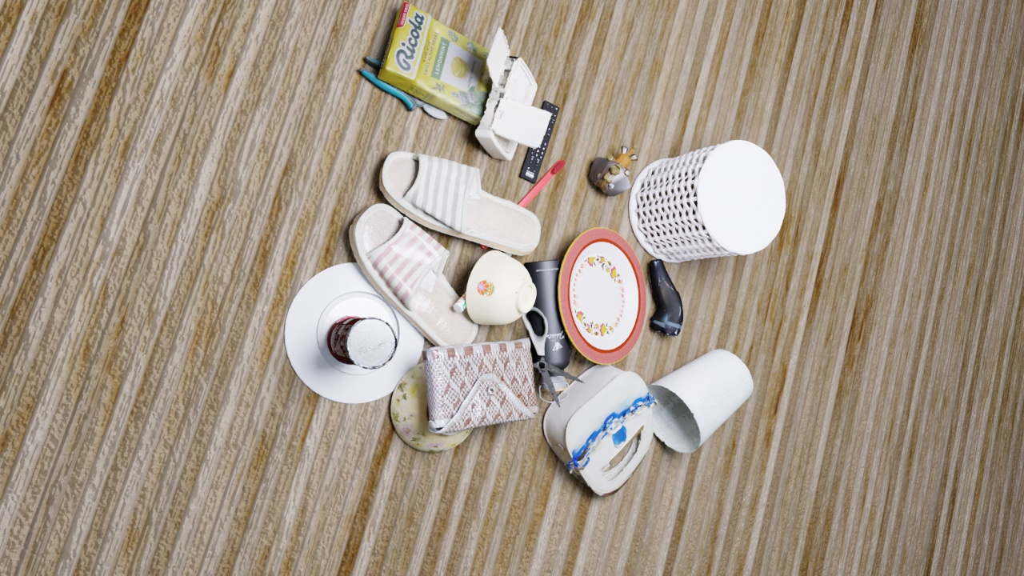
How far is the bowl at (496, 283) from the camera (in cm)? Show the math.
Opposite edges: (500, 251), (500, 325)
True size ≈ 11.3 cm
Apparent size = 325 − 251 = 74 px
Focal length ≈ 730 px
Distance from the camera = focal length × true size / apparent size = 730 × 11.3 / 74 = 111.5 cm
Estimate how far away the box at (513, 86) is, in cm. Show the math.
Opposite edges: (502, 27), (483, 148)
True size ≈ 18.3 cm
Apparent size = √((502 − 483)² + (148 − 27)²) = 122 px
Distance from the camera = focal length × true size / apparent size = 730 × 18.3 / 122 = 109.5 cm
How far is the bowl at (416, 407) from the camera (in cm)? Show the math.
Opposite edges: (404, 375), (454, 447)
True size ≈ 13.4 cm
Apparent size = √((454 − 404)² + (447 − 375)²) = 88 px
Distance from the camera = focal length × true size / apparent size = 730 × 13.4 / 88 = 111.2 cm
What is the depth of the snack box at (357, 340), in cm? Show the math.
Opposite edges: (326, 343), (397, 343)
True size ≈ 9.7 cm
Apparent size = 397 − 326 = 71 px
Distance from the camera = focal length × true size / apparent size = 730 × 9.7 / 71 = 99.7 cm
